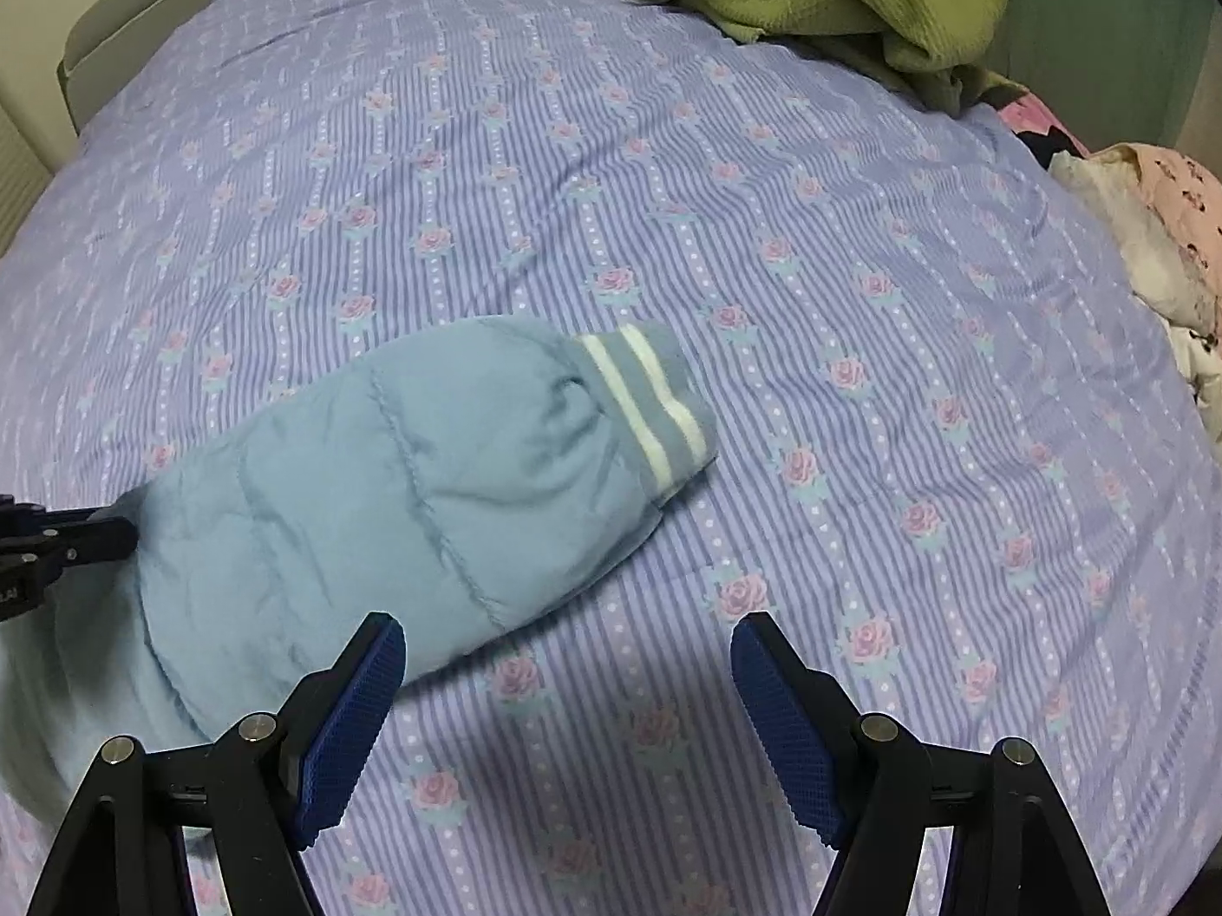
Input: Tell me the distance between the camera and the cuff near (635, 369).
A: 19.8 cm B: 28.1 cm
Output: A: 19.8 cm
Input: The cuff near (635, 369) — real length?
A: 29.6 cm B: 6.3 cm C: 13.7 cm
Output: B: 6.3 cm
Input: How far off is the bedspread near (962, 482) from whoever took this picture?
A: 11.9 cm B: 6.8 cm C: 21.0 cm
Output: C: 21.0 cm
Input: Let me know the depth of the cloth near (471, 471).
A: 34.5 cm B: 18.0 cm
Output: B: 18.0 cm
Input: How far would I have to move to get from the cuff near (635, 369) to the cloth near (471, 471) in a straight line?
A: 1.4 cm B: 7.2 cm C: 2.4 cm D: 4.2 cm
Output: B: 7.2 cm
